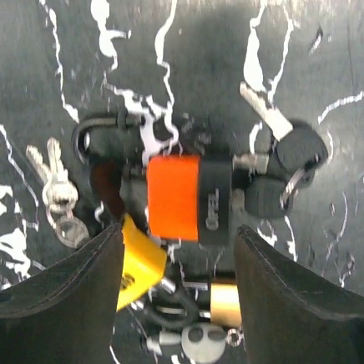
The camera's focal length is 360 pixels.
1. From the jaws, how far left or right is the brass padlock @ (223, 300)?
1.0 in to the right
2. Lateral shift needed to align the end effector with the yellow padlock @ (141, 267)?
0.8 in to the left
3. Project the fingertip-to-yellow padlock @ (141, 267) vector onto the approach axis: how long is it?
0.3 in
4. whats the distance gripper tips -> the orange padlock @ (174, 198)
1.1 in
